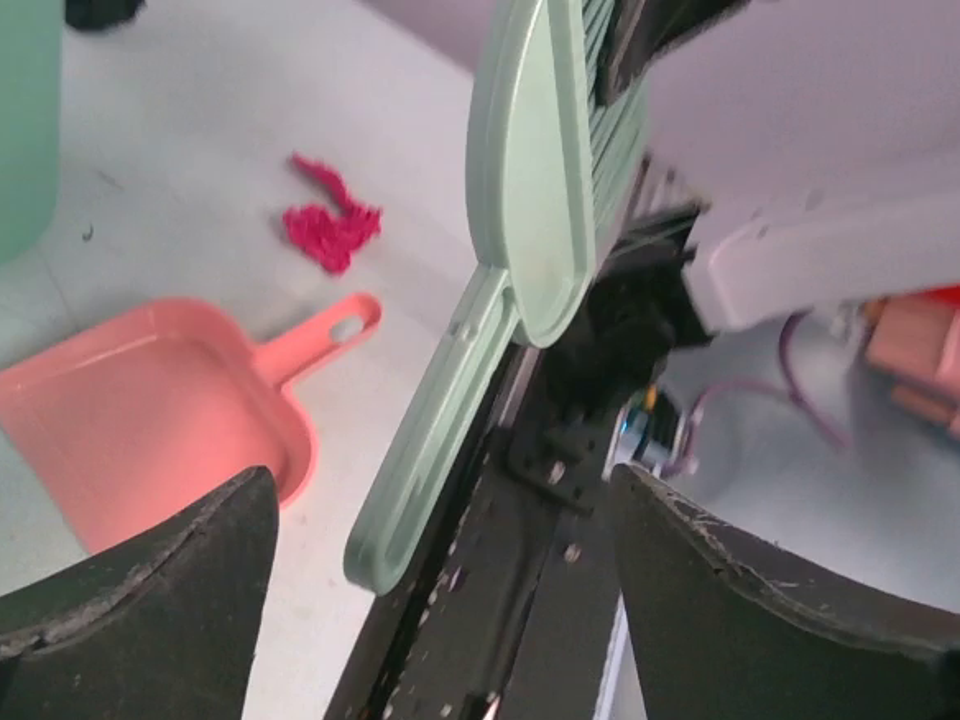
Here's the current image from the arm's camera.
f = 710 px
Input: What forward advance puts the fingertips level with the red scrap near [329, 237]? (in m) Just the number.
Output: 0.313
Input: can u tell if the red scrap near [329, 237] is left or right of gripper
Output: left
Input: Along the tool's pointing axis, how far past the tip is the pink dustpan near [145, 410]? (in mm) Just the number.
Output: 160
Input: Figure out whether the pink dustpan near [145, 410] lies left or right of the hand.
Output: left
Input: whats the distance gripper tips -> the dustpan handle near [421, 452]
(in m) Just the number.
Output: 0.009
